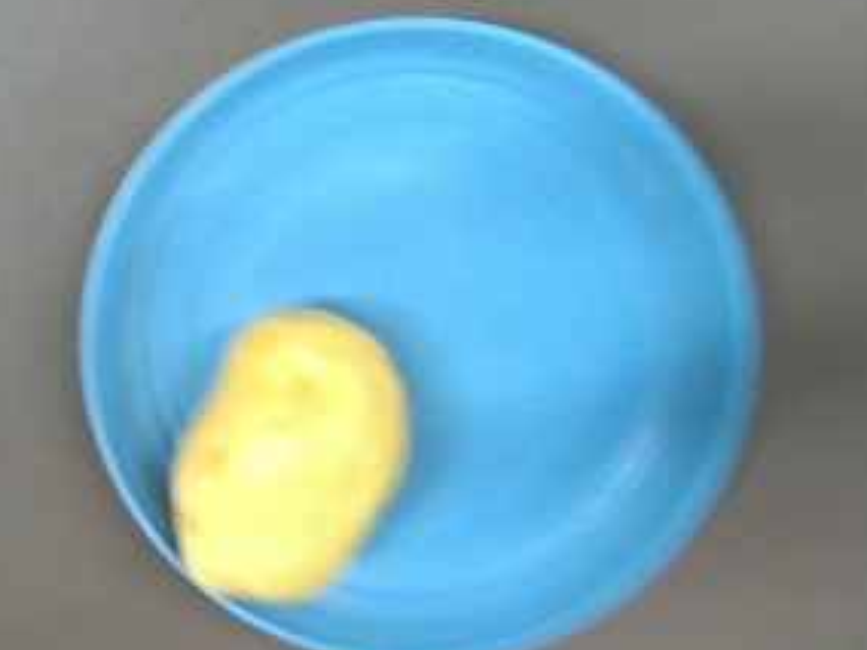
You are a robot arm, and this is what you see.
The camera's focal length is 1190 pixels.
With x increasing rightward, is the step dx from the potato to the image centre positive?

yes

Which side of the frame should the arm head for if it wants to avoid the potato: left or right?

right

